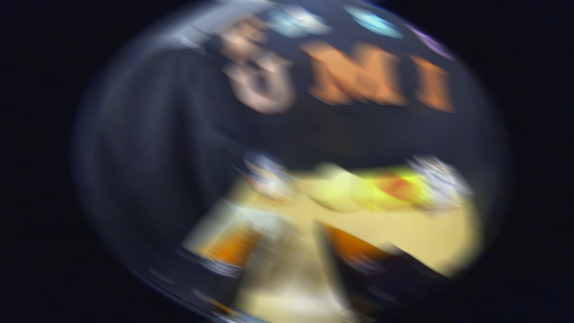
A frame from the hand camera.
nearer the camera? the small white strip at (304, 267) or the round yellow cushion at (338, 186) The small white strip
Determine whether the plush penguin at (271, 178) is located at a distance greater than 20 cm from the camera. Yes
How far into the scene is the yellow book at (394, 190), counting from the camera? About 44.5 cm
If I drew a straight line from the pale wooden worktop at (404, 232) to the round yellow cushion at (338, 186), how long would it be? About 31.0 cm
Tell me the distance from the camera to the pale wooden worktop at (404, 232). About 32.7 cm
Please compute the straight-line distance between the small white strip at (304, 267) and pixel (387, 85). About 80.7 cm
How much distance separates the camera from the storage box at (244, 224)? About 45.4 cm
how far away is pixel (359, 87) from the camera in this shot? About 46.9 cm
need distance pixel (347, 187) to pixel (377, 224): About 18.3 cm
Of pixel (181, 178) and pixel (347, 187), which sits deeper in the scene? Pixel (181, 178)
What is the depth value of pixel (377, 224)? About 40.1 cm
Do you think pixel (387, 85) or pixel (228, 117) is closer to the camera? Pixel (387, 85)
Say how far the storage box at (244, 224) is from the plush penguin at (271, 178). About 23.7 cm
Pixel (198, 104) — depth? About 72.0 cm
